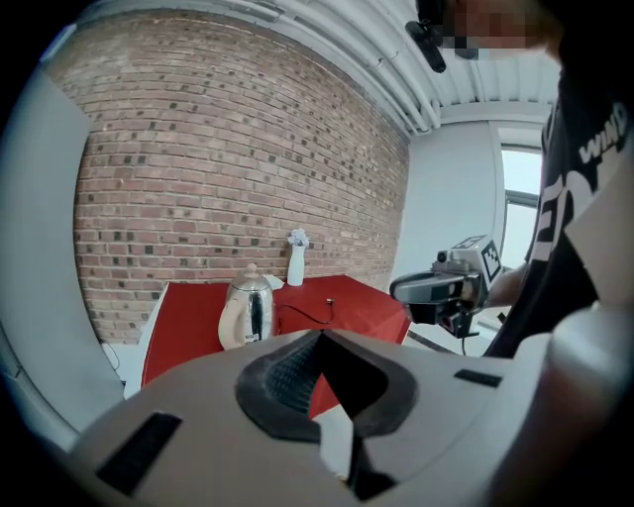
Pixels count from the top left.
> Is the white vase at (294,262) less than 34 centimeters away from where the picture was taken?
Nope
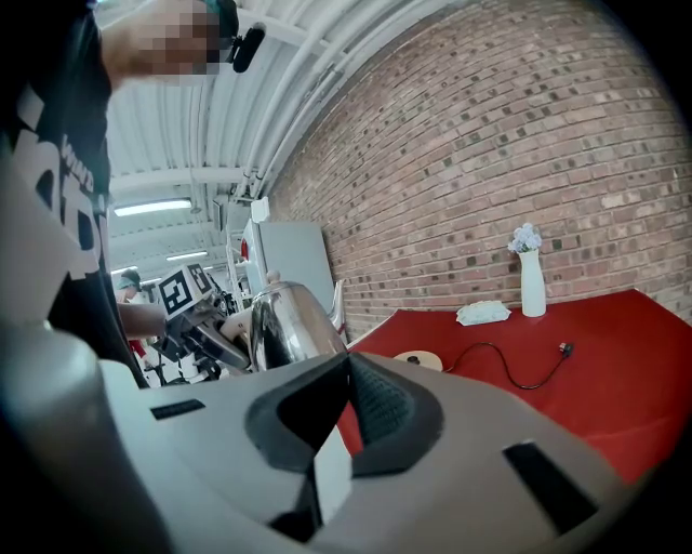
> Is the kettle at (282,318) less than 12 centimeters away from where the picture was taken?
Nope
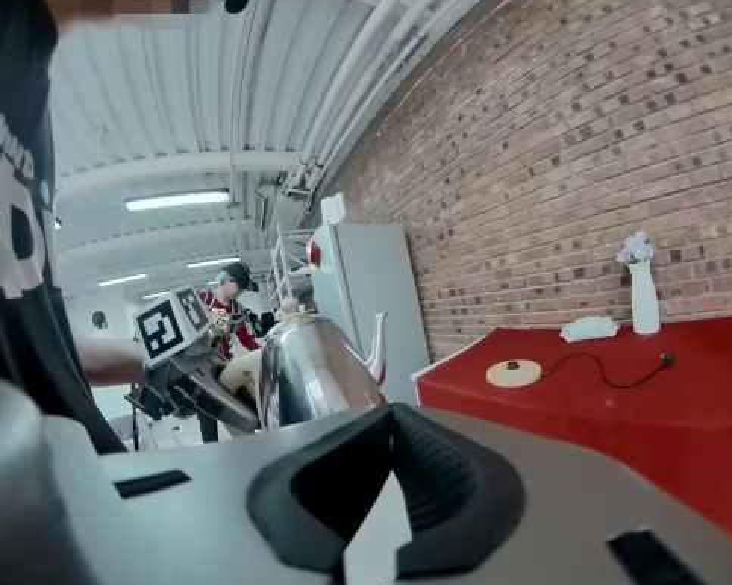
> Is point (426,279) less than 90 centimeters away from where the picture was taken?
Nope
